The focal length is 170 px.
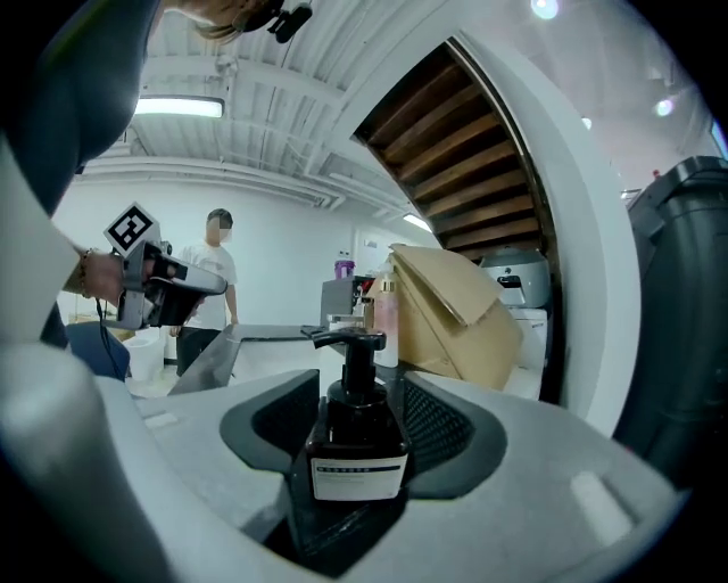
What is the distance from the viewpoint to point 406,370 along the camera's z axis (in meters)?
0.377

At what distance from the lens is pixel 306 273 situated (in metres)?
2.535

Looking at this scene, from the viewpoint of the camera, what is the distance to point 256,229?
218.1cm

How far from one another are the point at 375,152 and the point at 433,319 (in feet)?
6.465

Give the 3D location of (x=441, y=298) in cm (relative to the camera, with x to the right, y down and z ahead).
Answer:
(16.1, 1.9, 32.3)

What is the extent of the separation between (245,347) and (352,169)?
2496mm

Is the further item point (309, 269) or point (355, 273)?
point (355, 273)

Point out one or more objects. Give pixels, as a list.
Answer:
- dark square pump bottle (358, 438)

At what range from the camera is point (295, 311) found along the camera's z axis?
2.423 metres

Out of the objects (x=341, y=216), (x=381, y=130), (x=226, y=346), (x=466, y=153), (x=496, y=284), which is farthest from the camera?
(x=341, y=216)

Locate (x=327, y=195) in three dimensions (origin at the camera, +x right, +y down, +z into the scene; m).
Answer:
(-0.505, -1.403, 2.363)

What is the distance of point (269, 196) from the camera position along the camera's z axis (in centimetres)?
226.3

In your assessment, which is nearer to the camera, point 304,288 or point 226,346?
point 226,346

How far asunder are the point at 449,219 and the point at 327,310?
1.822 m

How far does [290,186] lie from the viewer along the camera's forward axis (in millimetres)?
2093

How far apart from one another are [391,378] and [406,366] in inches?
3.16

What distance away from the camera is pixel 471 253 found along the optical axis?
2.051m

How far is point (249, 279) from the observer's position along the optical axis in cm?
212.3
